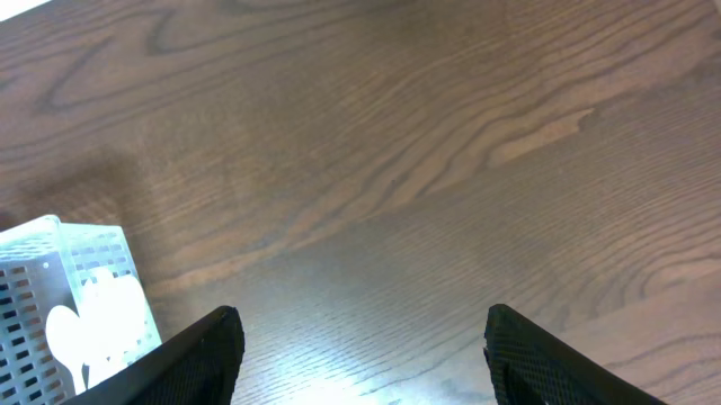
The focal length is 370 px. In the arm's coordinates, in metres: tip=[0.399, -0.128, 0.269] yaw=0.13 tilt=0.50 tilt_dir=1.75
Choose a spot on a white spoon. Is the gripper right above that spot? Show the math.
White spoon: at (63, 325)
Going straight down, the gripper lands at: (365, 253)
Gap right in the picture ≈ -0.303 m
Gap up in the picture ≈ -0.075 m
Picture right, in the arm's axes = (cos(yaw), sin(yaw)) = (cos(0.13), sin(0.13)) = (0.992, 0.130)
Picture up, in the arm's axes = (-sin(yaw), cos(yaw)) = (-0.130, 0.992)
Move = gap right * picture right + gap up * picture up = -0.303 * (0.992, 0.130) + (-0.075) * (-0.130, 0.992) = (-0.291, -0.114) m
New position = tip + move = (0.399, -0.128) + (-0.291, -0.114) = (0.108, -0.242) m
Length of the move = sqrt((-0.291)^2 + (-0.114)^2) = 0.313 m
Lined up (within 0.02 m)? 0.313 >= 0.02, so no
